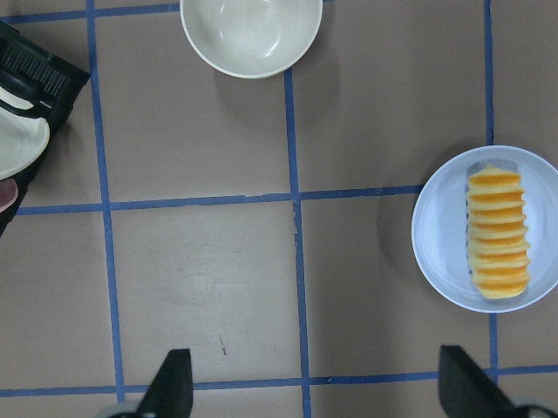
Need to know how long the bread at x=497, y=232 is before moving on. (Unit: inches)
I'd guess 6.0 in.
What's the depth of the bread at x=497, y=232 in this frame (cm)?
Around 45.7 cm.
